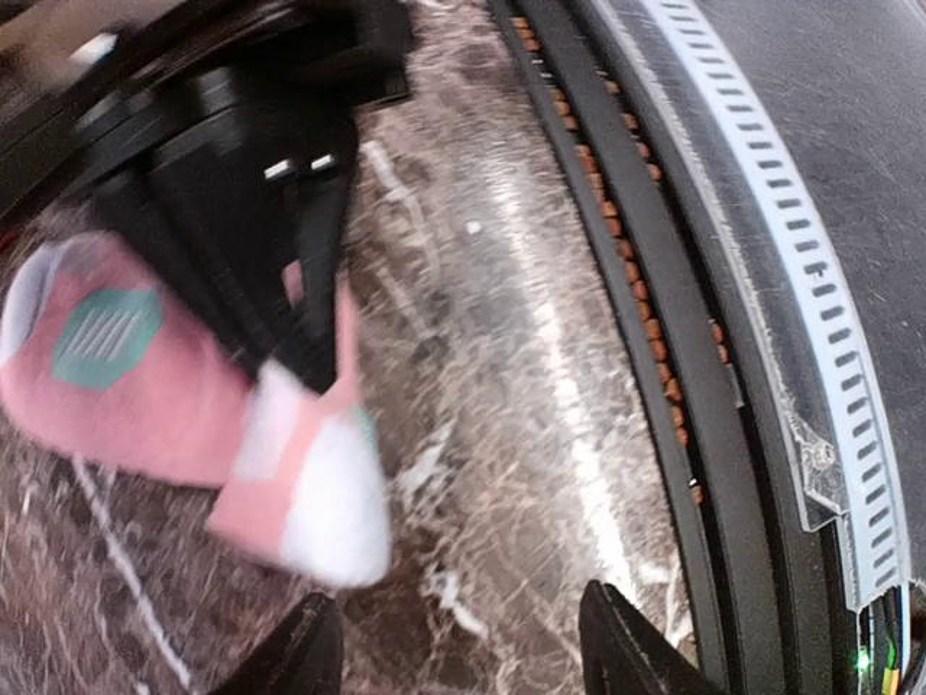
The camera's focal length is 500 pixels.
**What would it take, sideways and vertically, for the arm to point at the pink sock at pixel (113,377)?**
4.8 in to the left and 0.7 in up

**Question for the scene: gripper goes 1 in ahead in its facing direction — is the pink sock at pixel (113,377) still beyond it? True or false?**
true

